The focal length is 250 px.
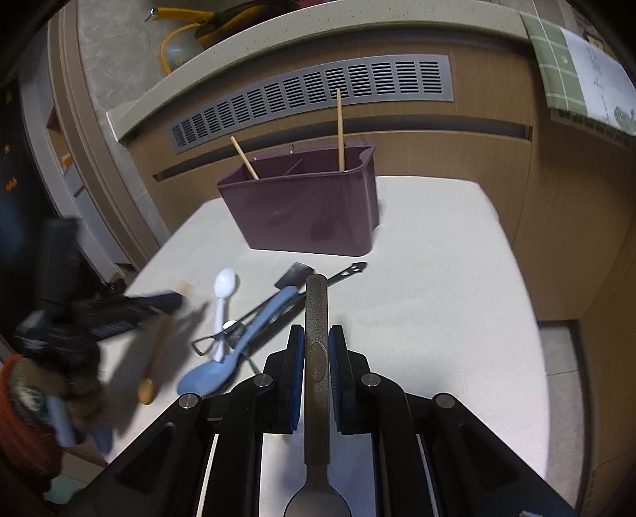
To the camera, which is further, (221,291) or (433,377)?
(221,291)

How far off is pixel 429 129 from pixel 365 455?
1.436 feet

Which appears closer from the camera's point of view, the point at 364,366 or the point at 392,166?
the point at 364,366

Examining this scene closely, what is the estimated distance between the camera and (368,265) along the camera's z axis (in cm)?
26.3

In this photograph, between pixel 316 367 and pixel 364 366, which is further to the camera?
pixel 316 367

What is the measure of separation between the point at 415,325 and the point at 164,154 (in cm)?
65.0

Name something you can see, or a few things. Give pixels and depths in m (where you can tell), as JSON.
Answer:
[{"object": "green-checked cloth", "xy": [576, 68]}, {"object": "dark knitted sleeve", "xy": [26, 447]}, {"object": "grey slatted vent", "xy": [318, 100], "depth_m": 0.336}, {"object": "grey metal spoon", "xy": [316, 318], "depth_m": 0.130}, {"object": "thin metal whisk", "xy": [223, 334], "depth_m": 0.218}, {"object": "pale table", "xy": [457, 278], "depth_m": 0.217}]

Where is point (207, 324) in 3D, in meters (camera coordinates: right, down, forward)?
(-0.123, 0.062, 0.253)

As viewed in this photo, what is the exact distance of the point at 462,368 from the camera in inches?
6.10

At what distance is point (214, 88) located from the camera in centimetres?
34.9

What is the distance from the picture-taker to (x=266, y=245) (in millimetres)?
322

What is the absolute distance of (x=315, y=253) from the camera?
0.298m

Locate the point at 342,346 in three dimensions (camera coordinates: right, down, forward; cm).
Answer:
(1.1, 3.2, 9.9)

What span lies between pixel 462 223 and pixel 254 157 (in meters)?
0.397

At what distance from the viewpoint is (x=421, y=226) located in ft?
0.944

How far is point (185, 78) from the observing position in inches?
12.38

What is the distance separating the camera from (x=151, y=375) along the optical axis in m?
0.211

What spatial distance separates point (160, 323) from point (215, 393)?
151 mm
